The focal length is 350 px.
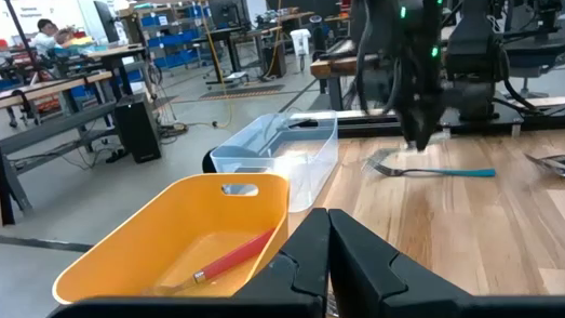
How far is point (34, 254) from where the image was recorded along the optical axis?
2222mm

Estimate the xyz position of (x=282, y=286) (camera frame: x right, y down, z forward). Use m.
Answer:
(0.000, 0.022, 0.059)

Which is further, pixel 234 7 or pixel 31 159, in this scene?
pixel 234 7

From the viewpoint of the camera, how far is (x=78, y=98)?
150.65 inches

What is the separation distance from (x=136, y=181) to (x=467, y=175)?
300.1cm

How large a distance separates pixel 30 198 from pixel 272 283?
374.8cm

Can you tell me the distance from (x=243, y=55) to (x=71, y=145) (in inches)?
120.52

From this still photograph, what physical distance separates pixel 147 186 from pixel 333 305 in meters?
2.855

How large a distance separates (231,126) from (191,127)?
2.073 ft

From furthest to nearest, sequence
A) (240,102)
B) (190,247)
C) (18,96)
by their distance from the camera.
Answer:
1. (240,102)
2. (18,96)
3. (190,247)

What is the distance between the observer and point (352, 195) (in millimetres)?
475

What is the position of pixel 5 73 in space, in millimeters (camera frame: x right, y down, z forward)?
(-2704, -840, 3531)

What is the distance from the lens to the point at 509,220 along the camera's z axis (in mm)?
365

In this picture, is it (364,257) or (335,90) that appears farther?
(335,90)

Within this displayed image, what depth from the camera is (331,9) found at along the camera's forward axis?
4888mm

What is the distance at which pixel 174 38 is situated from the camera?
213.26 inches

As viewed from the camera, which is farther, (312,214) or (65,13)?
(65,13)

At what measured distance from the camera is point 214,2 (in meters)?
5.210

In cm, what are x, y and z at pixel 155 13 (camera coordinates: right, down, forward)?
(-188.7, -215.7, 528.9)

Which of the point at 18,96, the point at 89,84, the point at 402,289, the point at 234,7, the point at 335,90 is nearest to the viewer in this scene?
the point at 402,289

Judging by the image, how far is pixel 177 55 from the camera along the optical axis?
5696 millimetres

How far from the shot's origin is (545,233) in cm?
33.5

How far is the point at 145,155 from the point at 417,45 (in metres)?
3.480
